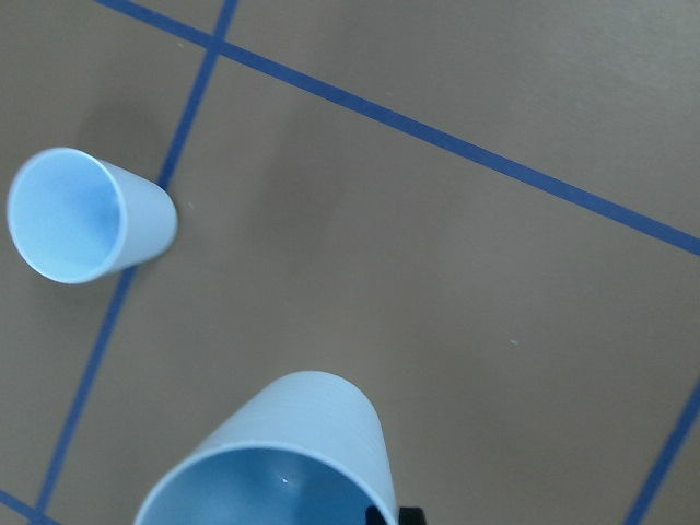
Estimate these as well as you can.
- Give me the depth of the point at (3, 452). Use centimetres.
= 40.6
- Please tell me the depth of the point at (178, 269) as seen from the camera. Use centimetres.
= 37.6
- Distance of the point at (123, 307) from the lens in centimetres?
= 38.4
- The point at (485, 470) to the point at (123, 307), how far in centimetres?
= 29.0
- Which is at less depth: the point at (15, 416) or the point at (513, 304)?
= point at (513, 304)
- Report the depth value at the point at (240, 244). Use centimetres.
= 36.7
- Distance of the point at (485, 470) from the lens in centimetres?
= 35.0
